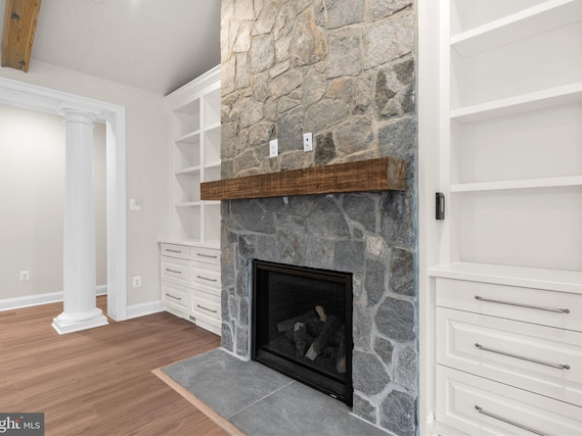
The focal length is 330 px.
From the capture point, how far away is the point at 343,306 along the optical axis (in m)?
1.99

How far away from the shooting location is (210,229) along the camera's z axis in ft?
11.6

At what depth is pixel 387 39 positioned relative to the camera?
163 centimetres

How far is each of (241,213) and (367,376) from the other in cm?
139

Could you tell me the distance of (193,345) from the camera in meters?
2.85

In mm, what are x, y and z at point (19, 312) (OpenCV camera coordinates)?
(-3137, 1103, 3901)

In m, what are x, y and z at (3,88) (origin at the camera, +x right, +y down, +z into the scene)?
(-2.54, -1.15, 2.98)

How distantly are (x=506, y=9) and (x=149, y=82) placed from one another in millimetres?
3340

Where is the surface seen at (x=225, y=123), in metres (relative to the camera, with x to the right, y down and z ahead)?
(-0.52, -0.76, 2.65)

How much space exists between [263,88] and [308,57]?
0.44 metres

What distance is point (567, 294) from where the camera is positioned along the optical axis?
4.03ft

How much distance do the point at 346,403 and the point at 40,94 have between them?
12.0ft

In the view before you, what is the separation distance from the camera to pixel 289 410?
1857mm

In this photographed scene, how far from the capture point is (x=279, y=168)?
220 cm

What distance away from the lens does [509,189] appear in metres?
1.61

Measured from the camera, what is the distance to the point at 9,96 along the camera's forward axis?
3.12m

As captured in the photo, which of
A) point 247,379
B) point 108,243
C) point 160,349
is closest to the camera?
point 247,379

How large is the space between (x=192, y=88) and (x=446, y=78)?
2663 mm

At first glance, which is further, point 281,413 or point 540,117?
point 281,413

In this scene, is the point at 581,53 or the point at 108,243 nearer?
the point at 581,53

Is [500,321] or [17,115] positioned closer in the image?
[500,321]

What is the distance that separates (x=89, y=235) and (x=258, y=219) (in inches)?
83.8

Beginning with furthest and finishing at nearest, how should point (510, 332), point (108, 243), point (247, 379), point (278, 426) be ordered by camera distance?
point (108, 243) > point (247, 379) > point (278, 426) > point (510, 332)
